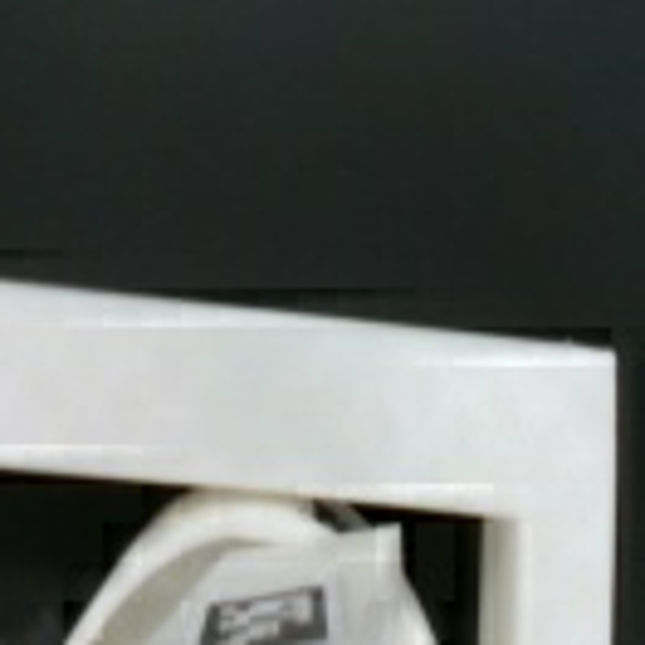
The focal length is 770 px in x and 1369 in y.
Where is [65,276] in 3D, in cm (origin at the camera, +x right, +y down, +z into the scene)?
(-6.0, -0.6, 18.4)

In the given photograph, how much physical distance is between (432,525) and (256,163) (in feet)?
0.213

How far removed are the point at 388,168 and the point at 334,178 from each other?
0.013m

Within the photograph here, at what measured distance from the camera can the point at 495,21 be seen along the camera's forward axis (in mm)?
186

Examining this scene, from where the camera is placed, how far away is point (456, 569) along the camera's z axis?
0.188 meters

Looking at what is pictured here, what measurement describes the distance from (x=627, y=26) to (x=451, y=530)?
0.082 meters

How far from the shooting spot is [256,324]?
0.154 meters

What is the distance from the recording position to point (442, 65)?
186mm

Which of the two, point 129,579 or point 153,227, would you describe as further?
point 153,227

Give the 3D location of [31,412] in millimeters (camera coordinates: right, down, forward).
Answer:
(-57, 10, 153)

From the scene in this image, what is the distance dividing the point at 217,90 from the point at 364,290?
0.044 metres

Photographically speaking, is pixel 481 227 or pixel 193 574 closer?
pixel 193 574

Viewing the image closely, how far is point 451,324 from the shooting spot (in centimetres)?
18.7

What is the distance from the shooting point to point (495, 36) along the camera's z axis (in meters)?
0.186

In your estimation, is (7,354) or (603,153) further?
(603,153)

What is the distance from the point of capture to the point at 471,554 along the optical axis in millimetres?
188

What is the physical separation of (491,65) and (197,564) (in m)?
0.096

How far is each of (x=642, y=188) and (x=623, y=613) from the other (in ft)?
0.193

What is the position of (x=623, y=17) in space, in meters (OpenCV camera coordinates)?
(0.074, -0.042, 0.187)

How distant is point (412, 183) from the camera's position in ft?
0.609

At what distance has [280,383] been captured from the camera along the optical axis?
0.155m
